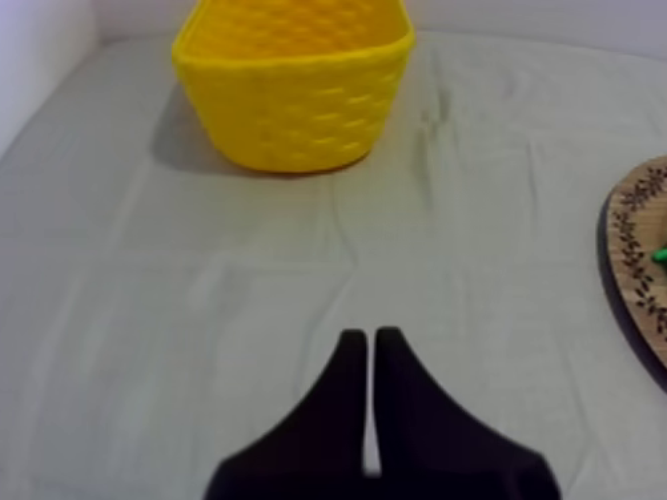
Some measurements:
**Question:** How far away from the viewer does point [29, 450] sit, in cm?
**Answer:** 27.3 cm.

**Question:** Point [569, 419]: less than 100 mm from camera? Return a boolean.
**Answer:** False

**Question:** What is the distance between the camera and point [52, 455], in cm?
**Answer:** 27.2 cm.

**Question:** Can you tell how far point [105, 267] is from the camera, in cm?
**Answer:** 38.1 cm.

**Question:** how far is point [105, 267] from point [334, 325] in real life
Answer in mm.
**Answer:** 191 mm.

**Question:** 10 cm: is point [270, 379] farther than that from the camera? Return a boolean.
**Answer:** True

